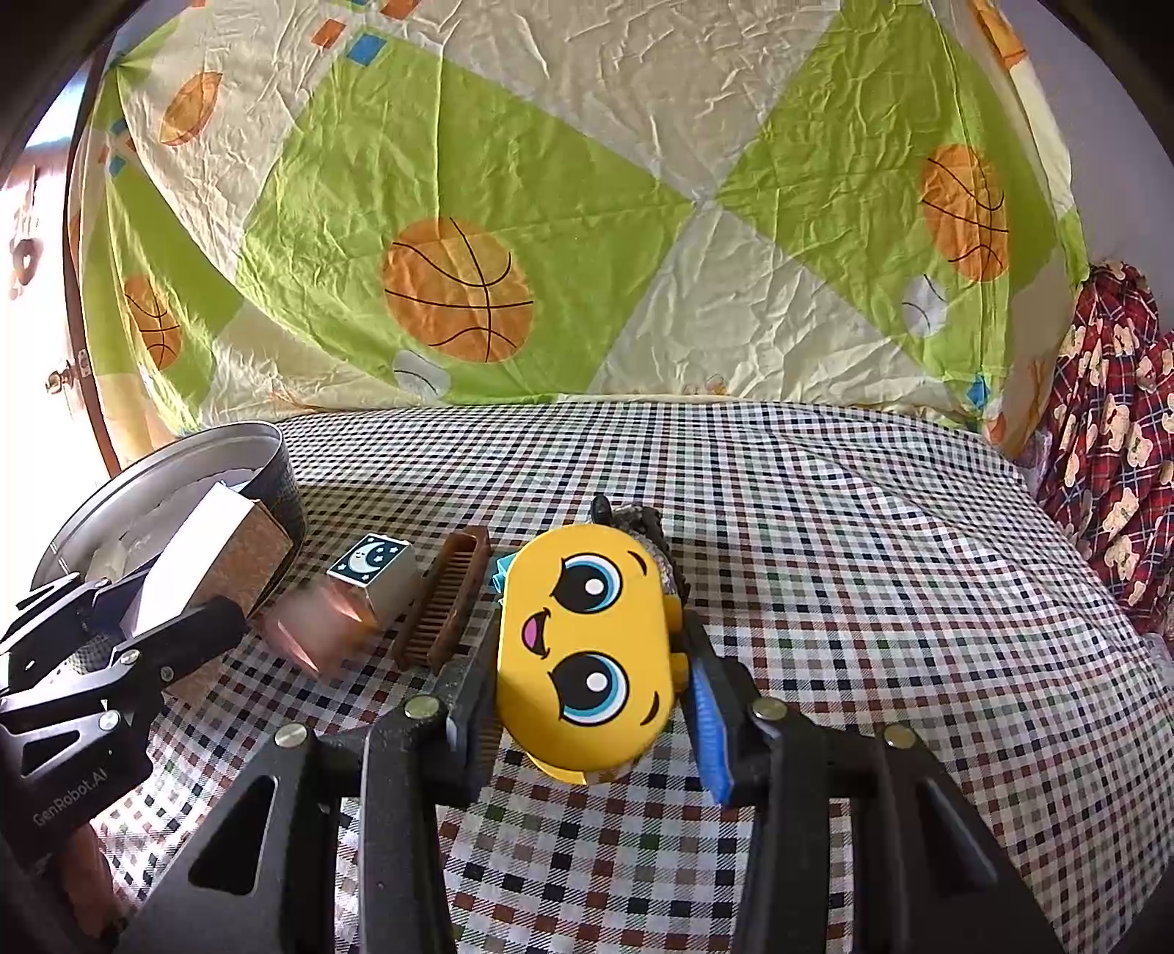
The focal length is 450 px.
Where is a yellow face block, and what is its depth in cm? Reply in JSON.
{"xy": [585, 674], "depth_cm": 9.0}
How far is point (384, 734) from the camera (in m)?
0.066
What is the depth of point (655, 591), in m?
0.104
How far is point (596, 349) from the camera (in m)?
0.429
